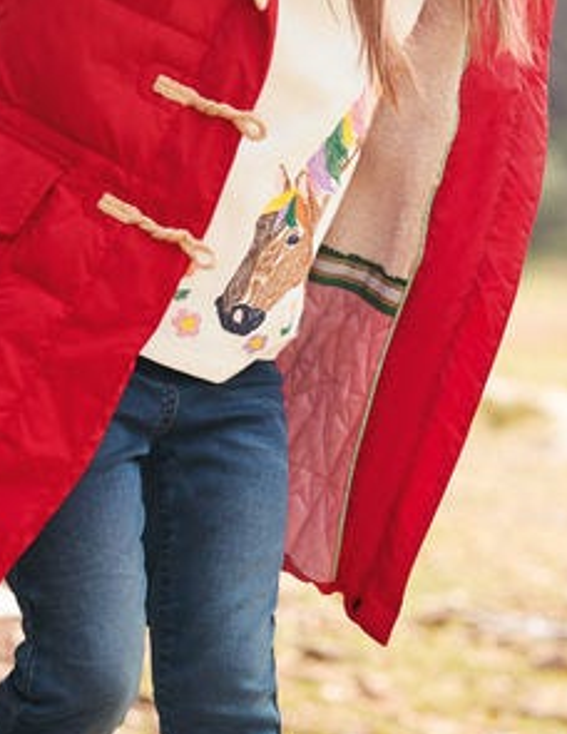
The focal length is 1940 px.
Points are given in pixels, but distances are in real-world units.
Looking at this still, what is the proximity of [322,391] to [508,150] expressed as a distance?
40 cm

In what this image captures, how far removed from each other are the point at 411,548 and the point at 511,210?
18.1 inches

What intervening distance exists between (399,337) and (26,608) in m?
0.65

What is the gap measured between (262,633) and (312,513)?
0.32 meters

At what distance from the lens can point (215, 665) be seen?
7.47ft

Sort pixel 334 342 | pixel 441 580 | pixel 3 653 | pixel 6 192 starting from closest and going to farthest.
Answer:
pixel 6 192
pixel 334 342
pixel 3 653
pixel 441 580

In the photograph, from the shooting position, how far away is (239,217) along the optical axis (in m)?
2.36

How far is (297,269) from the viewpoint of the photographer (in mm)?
2479

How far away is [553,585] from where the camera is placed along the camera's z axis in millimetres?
7143

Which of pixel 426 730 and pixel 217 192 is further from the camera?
pixel 426 730

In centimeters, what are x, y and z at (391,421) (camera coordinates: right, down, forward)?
(14, 7, 258)

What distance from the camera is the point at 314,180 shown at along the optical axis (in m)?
2.44

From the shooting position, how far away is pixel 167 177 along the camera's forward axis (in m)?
2.21

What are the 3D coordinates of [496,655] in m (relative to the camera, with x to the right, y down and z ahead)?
(0.65, 0.89, 6.03)

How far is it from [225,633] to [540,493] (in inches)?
277

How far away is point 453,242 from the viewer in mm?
2547

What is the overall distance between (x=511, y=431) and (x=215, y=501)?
28.7 feet

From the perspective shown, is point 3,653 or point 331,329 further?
point 3,653

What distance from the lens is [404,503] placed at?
2562 millimetres

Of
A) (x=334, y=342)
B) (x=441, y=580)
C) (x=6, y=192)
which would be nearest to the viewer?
(x=6, y=192)

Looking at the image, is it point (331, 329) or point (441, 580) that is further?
point (441, 580)

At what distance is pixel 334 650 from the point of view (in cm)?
572

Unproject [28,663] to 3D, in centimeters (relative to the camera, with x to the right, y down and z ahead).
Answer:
(-29, 34, 223)
